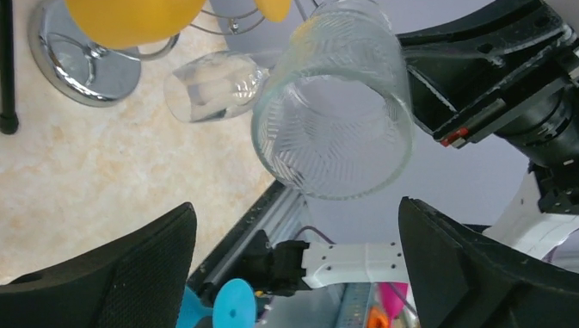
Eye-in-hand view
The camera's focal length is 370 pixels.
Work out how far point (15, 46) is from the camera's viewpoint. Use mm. 428
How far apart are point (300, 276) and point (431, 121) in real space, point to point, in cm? 41.6
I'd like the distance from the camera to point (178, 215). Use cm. 12.7
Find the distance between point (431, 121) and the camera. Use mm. 256
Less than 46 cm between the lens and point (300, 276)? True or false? False
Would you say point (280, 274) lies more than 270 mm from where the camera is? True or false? True
